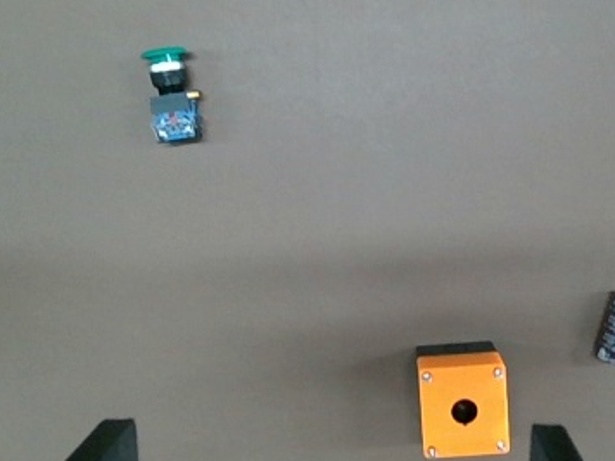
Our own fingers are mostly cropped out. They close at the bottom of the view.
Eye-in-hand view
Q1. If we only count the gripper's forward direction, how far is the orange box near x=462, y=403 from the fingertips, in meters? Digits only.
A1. 0.383

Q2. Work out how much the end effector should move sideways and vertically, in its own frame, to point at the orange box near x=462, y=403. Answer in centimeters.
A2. right by 8.0 / down by 15.9

